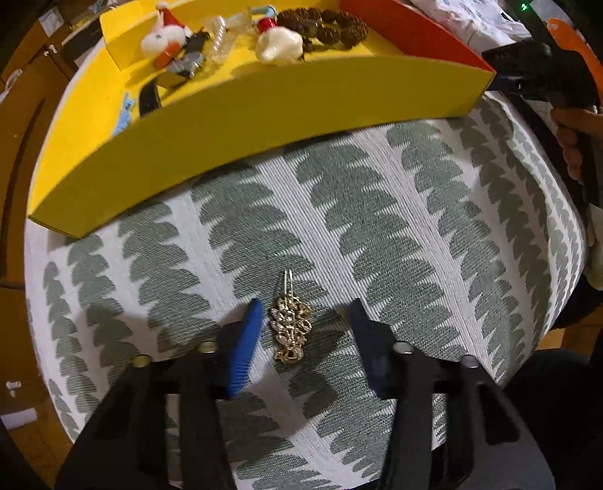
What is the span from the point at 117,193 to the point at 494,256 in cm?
25.5

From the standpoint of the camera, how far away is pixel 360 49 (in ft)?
0.504

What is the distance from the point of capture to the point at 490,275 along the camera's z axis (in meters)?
0.128

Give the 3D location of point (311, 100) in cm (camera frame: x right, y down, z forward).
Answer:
(0.4, -7.1, 9.9)

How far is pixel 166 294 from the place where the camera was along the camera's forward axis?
0.405 feet

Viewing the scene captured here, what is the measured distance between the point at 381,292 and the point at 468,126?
161 mm

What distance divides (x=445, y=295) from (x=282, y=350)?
0.344 ft

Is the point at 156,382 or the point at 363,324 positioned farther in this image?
the point at 363,324

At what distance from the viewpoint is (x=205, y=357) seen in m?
0.073

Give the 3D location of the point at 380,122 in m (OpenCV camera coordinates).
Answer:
(0.050, -0.079, 0.130)

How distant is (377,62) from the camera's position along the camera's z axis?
3.19 inches

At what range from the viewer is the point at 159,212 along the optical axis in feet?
0.434

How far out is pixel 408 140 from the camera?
0.133 metres

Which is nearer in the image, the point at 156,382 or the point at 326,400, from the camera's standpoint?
the point at 156,382

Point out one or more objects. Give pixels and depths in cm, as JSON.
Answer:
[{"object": "patterned bedcover", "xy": [414, 225], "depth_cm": 13.2}, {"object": "gold hair clip", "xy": [290, 323], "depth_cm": 12.3}, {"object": "yellow tray", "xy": [263, 112], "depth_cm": 9.8}]

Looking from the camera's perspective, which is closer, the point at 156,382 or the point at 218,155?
the point at 156,382

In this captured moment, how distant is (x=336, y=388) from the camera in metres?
0.115

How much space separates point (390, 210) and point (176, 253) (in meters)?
0.133
